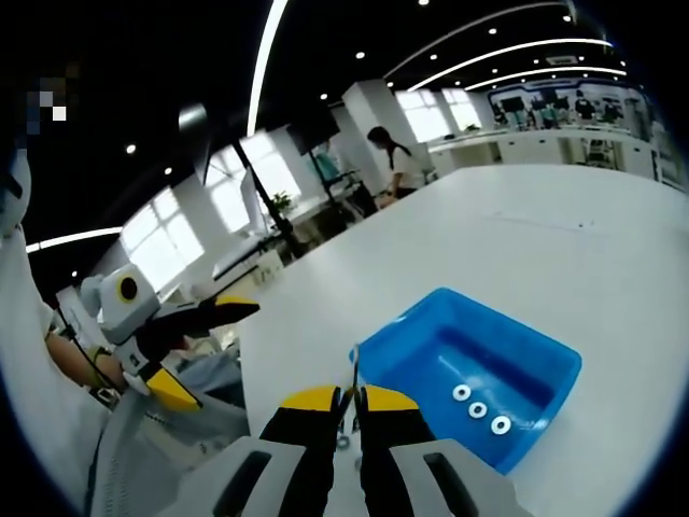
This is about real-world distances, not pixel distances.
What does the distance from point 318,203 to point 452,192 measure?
1.73m

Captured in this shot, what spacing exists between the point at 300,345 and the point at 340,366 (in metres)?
0.10

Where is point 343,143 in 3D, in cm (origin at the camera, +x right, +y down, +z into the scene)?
(-6.8, -269.8, 409.1)

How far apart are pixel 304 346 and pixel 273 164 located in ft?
14.39

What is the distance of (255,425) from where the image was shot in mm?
222

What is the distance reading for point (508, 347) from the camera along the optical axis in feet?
0.50

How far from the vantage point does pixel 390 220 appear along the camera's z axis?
26.74 inches

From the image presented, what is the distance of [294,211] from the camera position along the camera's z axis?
2681 mm

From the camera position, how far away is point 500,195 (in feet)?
1.61

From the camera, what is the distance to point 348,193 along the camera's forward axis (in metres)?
2.11

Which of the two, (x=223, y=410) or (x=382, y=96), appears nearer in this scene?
(x=223, y=410)

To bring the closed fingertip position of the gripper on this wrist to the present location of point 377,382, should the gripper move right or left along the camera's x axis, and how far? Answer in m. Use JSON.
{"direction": "right", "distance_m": 0.026}

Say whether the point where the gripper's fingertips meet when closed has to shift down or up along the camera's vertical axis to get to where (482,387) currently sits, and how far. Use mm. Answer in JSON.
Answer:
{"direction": "down", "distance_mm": 37}

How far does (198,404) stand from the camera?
0.11 meters

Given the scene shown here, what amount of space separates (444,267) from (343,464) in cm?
31.0

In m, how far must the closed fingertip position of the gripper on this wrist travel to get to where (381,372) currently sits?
0.10

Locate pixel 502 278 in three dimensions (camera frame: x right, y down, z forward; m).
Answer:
(0.212, 0.004, 0.259)

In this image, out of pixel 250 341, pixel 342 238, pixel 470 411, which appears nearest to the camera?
pixel 470 411

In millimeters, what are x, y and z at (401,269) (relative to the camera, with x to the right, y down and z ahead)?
(96, -11, 401)

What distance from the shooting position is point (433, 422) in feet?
0.50

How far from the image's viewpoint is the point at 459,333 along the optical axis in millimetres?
217

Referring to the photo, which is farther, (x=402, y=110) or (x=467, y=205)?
(x=402, y=110)

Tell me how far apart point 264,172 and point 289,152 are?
641mm

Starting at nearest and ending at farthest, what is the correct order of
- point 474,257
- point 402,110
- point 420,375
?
point 420,375 → point 474,257 → point 402,110

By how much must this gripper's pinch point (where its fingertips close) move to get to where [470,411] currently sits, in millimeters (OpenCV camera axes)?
(98, 51, 17)

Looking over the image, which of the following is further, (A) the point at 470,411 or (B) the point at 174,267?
(B) the point at 174,267

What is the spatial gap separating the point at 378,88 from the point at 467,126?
2358 millimetres
